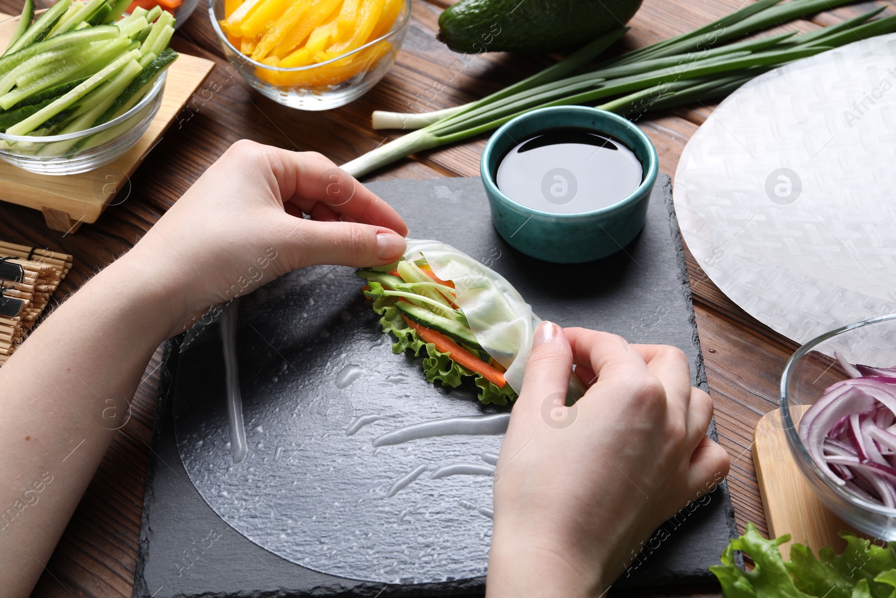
Can you tell how far the teal ceramic bowl at (569,226) is from the camera? Measure in centimeters. Round it. Leave out the unit. 44
What does the teal ceramic bowl at (569,226) measure across? Measure in centimeters. Round it. Leave out the unit. 7
How wide is the spring roll being wrapped from the gripper's point of view? Measure in centimeters. Round it. Leave out the unit. 5
Now find how far the teal ceramic bowl at (569,226) is from the cucumber stick at (70,97). Measure in centimeters. Round it. Leave out the unit. 23
Need depth of the cucumber stick at (70,97) from the camera. Measure in centimeters. Round it. Leave out the unit. 46
